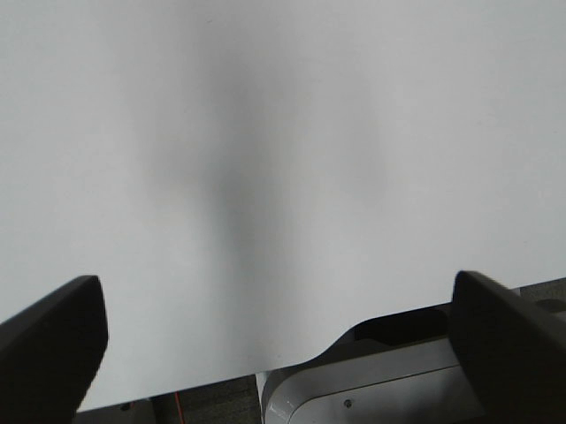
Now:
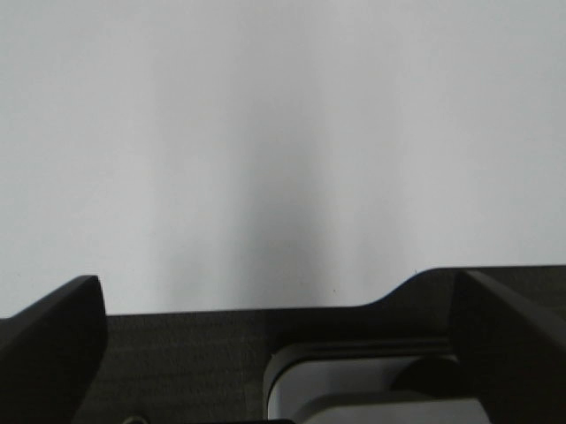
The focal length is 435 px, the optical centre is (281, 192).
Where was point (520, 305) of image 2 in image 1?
on the gripper
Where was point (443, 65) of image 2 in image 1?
[358, 148]
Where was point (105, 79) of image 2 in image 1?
[21, 228]
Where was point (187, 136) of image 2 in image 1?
[117, 266]
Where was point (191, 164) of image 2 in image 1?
[128, 291]
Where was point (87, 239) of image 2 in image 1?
hidden
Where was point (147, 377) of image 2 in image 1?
hidden
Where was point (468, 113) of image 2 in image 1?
[385, 190]
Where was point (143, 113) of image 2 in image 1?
[69, 253]
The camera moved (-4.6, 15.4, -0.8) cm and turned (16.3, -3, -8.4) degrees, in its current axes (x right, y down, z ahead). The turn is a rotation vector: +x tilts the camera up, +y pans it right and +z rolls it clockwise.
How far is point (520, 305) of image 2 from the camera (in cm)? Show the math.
In image 1: it moves with the camera, so can't triangulate
Estimated depth ≈ 9.8 cm
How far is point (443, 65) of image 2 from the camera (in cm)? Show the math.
In image 1: (358, 148)
Lens distortion: small
Without the rotation = (358, 148) rotated by (-16.3, 3, 8.4) degrees = (380, 286)
Disparity in y = 286 − 65 = 221 px
Pixels from centre = 286 − 192 = 94 px
Depth = (focal length × move down − pixels from centre × move ahead) ÷ disparity = (435 × 15.4 − 94 × (-0.8)) ÷ 221 = (6699 − (-75.2)) ÷ 221 = 6774.2 ÷ 221 = 30.7 cm
